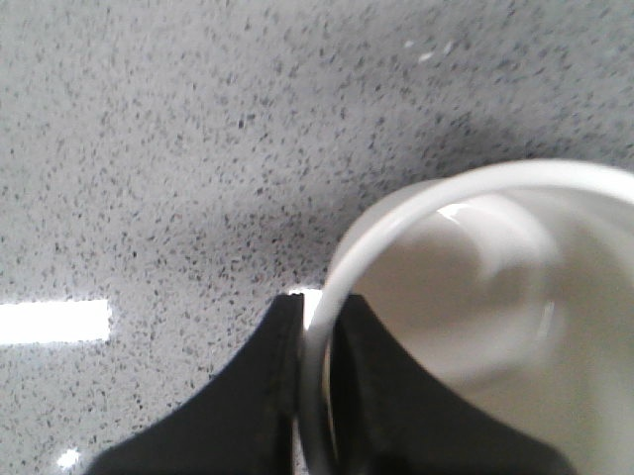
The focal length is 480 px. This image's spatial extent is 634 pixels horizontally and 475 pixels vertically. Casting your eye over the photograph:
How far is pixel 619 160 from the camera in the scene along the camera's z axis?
0.174 meters

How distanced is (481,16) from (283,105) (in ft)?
0.269

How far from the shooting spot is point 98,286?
0.219m

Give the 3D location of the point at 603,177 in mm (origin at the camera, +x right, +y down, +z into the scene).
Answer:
(57, -7, 97)

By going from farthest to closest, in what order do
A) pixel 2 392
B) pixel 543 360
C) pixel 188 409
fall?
pixel 2 392 > pixel 543 360 > pixel 188 409

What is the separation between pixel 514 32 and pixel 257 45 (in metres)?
0.099

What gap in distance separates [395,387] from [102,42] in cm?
20.2

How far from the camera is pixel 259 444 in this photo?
0.061 m

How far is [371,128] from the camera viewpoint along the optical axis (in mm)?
192

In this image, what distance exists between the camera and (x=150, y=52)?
210mm

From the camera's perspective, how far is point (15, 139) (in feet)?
0.738

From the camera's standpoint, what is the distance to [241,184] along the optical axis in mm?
204

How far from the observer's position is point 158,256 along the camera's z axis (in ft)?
0.697

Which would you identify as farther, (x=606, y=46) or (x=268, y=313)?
(x=606, y=46)

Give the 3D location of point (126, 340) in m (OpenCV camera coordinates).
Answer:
(-0.085, 0.056, 0.217)

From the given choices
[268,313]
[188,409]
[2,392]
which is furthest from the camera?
[2,392]

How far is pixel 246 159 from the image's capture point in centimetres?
20.3

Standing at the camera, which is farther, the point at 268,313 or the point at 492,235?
the point at 492,235

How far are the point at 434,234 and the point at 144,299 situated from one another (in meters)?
0.128

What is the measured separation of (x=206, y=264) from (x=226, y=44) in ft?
0.305

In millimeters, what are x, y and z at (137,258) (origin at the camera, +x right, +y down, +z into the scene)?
(-79, 19, 214)

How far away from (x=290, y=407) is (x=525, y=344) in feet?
0.404
